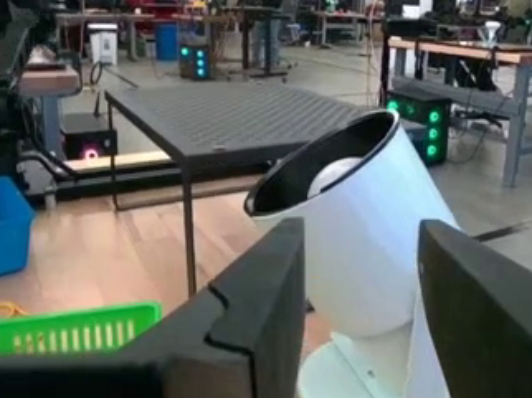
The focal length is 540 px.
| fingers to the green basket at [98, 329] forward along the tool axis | 7.8 inches |
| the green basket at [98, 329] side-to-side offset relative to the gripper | left 6.3 inches |
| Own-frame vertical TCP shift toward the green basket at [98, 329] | down |
